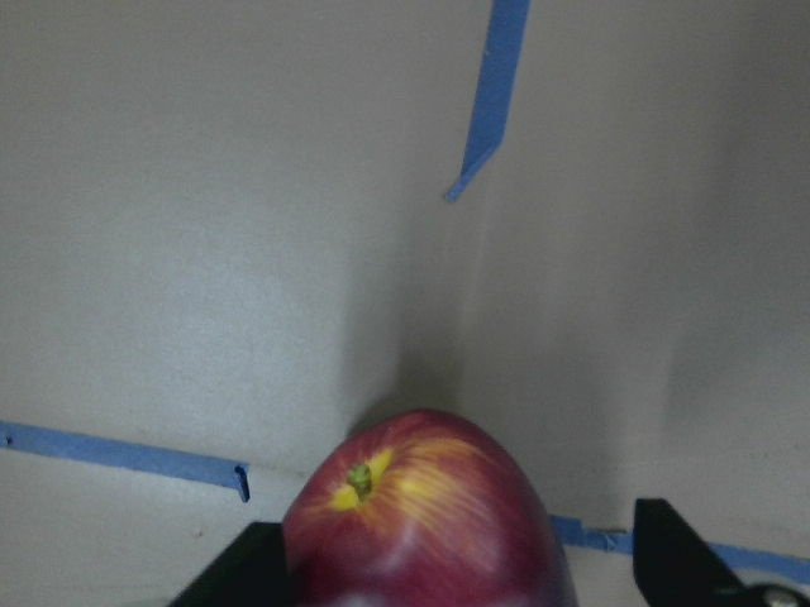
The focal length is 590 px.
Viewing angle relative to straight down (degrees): 13
